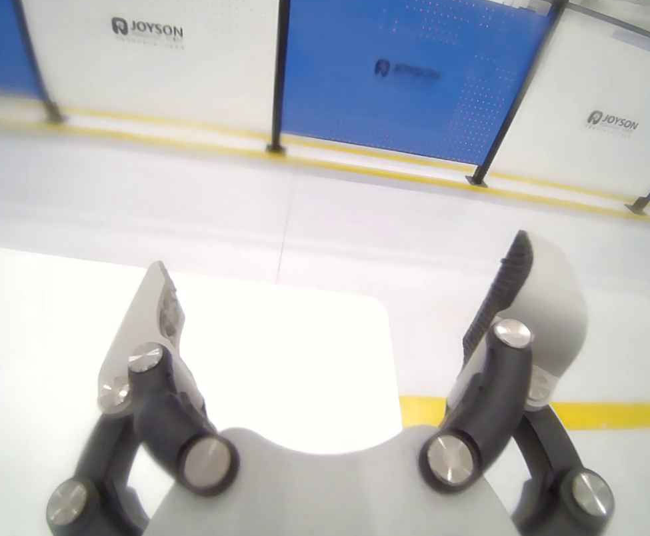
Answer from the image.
As far as I can tell, the surface at (377, 269) is 1.5 meters from the camera.
Depth comparison of the surface at (322, 141) and the surface at (125, 286): the farther is the surface at (322, 141).
The surface at (464, 186) is at a depth of 2.1 meters.
